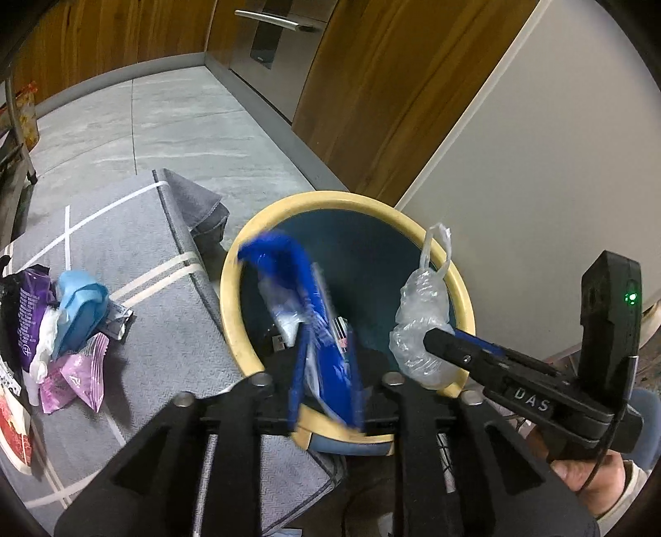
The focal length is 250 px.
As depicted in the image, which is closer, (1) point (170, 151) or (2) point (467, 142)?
(2) point (467, 142)

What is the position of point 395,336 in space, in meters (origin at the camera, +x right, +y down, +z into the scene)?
(0.052, 0.049, 0.183)

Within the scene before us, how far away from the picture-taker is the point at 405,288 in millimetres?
186

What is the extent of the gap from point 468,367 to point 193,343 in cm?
20.3

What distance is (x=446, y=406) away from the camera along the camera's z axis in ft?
0.216

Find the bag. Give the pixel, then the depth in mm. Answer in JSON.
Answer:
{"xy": [422, 322], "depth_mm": 171}

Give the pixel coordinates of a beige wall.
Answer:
(536,165)

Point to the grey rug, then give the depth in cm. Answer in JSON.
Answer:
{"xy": [165, 330], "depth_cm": 17.9}

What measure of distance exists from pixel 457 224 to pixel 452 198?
0.033 metres

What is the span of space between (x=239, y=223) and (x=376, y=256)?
0.340 metres

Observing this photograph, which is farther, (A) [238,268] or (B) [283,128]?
(B) [283,128]

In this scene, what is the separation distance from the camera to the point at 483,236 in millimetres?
259

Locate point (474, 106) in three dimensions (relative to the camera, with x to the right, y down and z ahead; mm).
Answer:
(160, -180, 199)

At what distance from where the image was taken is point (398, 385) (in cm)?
7.4

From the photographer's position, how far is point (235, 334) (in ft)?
0.552

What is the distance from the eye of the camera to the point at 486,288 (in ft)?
0.909

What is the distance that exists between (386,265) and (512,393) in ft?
0.865

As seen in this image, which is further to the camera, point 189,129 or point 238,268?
point 189,129

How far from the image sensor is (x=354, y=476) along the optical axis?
306 millimetres

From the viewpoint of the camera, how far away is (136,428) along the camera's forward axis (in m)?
0.129
